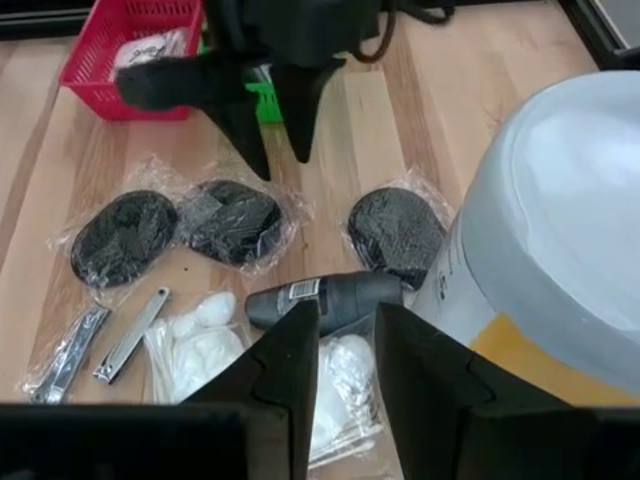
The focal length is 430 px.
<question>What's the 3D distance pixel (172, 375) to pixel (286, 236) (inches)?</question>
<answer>5.6</answer>
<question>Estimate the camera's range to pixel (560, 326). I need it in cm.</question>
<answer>11.8</answer>
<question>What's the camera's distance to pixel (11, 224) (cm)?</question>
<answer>37.3</answer>
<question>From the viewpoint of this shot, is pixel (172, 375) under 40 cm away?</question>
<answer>Yes</answer>
